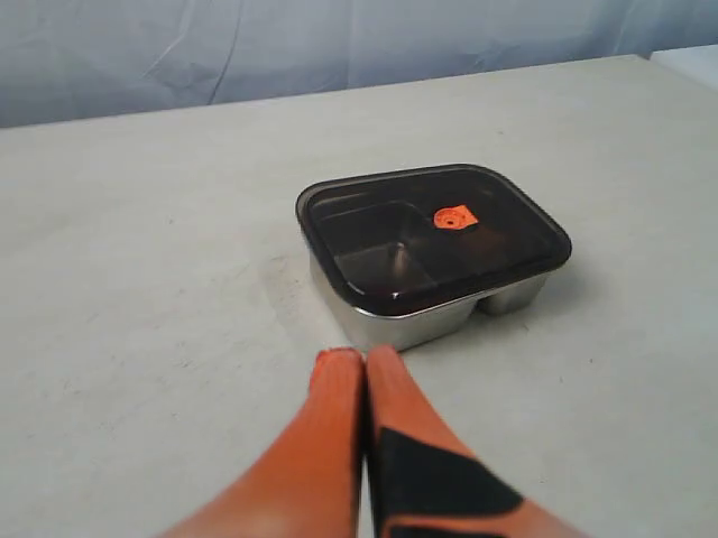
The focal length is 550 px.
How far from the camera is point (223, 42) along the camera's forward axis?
766mm

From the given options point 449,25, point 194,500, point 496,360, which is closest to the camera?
point 194,500

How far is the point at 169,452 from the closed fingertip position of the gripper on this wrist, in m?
0.311

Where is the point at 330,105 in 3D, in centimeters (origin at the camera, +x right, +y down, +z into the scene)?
(-3.9, -19.6, 78.8)

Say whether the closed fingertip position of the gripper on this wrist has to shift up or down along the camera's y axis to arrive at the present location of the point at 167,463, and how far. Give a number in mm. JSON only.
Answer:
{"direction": "down", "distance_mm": 116}

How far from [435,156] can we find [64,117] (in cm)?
49.7

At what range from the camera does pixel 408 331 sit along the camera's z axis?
0.437 metres

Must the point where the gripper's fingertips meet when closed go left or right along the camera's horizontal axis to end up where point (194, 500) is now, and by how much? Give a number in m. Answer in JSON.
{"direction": "left", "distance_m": 0.106}

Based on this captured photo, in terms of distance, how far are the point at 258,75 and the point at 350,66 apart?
14.7 centimetres

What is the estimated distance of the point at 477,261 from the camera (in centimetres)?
44.7

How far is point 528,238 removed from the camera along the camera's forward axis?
47.7 centimetres

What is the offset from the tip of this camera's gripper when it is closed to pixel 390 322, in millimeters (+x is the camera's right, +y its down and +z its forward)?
(23, 26, 287)

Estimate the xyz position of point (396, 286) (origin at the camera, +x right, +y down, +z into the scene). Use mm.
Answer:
(29, 33, 419)

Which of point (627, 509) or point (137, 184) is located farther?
point (137, 184)

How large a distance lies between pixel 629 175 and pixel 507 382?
40.8cm

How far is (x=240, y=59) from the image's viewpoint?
79.2cm

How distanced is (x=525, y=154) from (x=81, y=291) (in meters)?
0.552

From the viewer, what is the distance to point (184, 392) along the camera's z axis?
0.415m

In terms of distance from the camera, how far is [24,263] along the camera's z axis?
500 millimetres

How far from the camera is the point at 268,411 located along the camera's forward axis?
16.12 inches

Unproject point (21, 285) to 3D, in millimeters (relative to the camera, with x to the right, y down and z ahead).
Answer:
(-289, 36, 480)

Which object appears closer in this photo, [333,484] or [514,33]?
[333,484]

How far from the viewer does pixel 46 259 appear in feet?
1.660

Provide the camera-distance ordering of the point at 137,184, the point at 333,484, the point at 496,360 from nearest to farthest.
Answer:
1. the point at 333,484
2. the point at 496,360
3. the point at 137,184

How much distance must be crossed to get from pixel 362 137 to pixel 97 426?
47.3 cm

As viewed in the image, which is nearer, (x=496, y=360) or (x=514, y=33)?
(x=496, y=360)

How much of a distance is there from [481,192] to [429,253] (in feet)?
0.363
